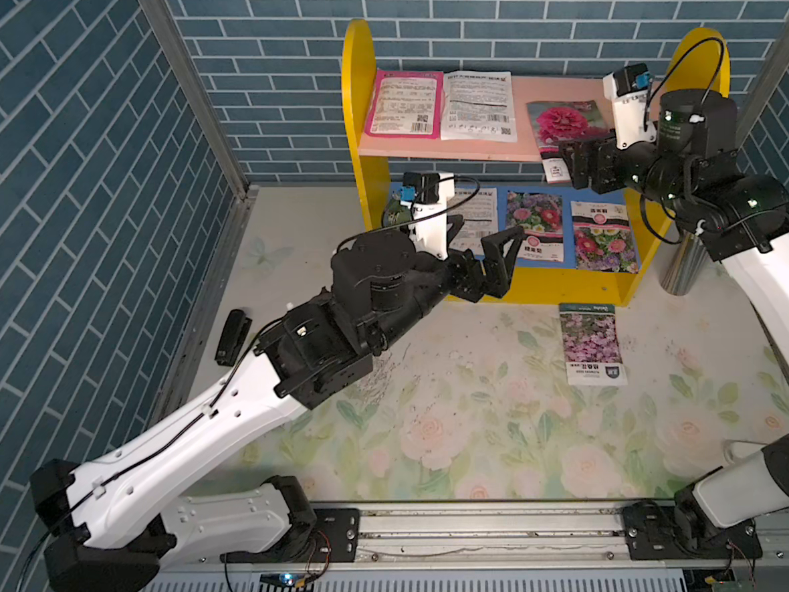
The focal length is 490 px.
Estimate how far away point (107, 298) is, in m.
0.792
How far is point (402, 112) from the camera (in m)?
0.757
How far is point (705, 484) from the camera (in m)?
0.639
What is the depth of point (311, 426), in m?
0.861
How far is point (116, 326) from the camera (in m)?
0.808
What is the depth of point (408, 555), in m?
0.737
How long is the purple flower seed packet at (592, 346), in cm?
15.9
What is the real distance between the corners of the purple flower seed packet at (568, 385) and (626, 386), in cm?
10.8
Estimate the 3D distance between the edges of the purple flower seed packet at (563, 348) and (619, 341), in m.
0.110
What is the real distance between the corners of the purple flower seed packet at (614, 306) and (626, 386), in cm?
16.2
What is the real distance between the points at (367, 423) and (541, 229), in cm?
47.8
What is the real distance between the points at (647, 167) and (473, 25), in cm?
54.9
